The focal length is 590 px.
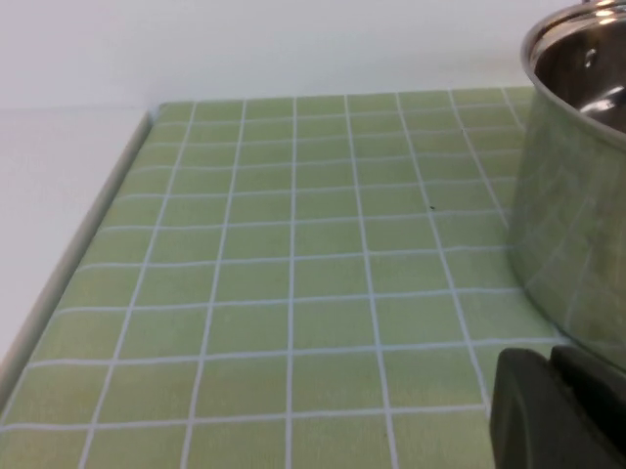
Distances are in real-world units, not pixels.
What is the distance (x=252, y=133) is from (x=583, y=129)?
1.064 feet

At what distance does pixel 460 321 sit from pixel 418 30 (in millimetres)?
317

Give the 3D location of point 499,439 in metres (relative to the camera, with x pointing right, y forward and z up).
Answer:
(0.035, 0.109, -0.036)

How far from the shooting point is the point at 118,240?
0.404 m

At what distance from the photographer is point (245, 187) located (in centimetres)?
45.0

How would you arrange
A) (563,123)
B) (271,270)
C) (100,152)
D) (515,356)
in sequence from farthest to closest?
(100,152) > (271,270) > (563,123) > (515,356)

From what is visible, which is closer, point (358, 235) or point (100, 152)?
point (358, 235)

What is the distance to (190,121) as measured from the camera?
0.548 m

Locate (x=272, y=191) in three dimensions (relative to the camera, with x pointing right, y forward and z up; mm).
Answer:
(-28, 444, 38)

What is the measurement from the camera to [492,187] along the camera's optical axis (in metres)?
0.433

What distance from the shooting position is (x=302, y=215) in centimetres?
41.7

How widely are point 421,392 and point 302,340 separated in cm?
6.9

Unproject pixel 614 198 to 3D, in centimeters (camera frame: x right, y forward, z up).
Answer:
(12.6, 24.6, 1.8)

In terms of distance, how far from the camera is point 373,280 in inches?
14.07

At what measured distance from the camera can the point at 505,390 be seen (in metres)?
0.106

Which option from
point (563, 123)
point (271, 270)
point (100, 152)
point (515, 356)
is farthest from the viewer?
point (100, 152)

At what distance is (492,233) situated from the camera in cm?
38.9

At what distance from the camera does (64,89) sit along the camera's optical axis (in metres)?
0.580

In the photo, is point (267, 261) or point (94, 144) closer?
point (267, 261)

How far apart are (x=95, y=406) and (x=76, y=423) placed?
0.011 meters

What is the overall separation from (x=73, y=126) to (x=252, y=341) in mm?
339

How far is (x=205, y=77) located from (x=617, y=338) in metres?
0.430

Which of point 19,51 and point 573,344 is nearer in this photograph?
point 573,344
